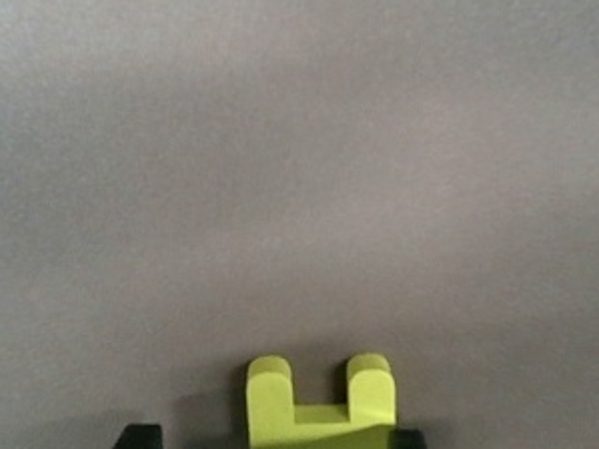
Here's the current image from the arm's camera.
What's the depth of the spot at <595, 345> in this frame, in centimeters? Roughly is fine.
Approximately 16 centimeters.
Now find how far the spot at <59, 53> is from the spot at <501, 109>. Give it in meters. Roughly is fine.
Approximately 0.08 meters.
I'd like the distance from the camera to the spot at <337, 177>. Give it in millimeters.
Approximately 147 millimeters.
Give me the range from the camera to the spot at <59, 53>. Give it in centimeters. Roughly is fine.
Approximately 14 centimeters.
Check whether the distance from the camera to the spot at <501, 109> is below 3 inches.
No.
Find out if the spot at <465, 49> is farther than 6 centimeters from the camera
Yes.
